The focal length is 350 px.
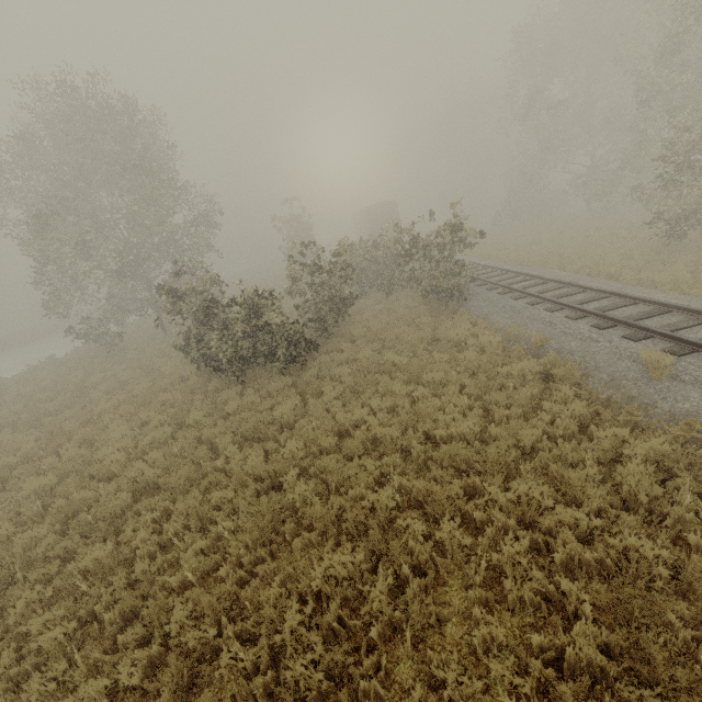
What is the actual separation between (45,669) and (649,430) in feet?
33.1

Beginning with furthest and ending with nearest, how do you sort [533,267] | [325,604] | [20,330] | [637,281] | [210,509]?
[20,330] → [533,267] → [637,281] → [210,509] → [325,604]

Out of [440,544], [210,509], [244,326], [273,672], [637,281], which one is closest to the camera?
[273,672]

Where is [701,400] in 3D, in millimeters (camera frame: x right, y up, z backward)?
(6287, -895, -6297)

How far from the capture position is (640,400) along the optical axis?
681 centimetres

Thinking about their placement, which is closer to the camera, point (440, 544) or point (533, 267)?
point (440, 544)

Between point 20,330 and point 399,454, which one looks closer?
point 399,454

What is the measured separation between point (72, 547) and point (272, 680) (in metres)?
5.28

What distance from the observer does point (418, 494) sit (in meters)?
6.41

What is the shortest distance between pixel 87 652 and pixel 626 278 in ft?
60.9

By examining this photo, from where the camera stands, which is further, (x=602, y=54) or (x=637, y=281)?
(x=602, y=54)

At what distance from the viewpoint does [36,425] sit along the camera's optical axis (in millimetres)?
13898

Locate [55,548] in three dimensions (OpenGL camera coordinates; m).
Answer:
(-5.62, -3.76, -6.67)

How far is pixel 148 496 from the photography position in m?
8.37

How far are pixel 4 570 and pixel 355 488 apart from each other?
6827mm

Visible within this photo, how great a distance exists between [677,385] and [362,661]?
7413 mm

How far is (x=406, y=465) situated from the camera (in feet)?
24.0

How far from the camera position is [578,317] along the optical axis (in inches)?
408

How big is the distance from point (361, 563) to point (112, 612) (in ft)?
12.6

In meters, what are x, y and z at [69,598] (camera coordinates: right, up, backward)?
(-4.46, -3.93, -5.57)

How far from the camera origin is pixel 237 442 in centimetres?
936

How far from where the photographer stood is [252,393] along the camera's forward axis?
458 inches
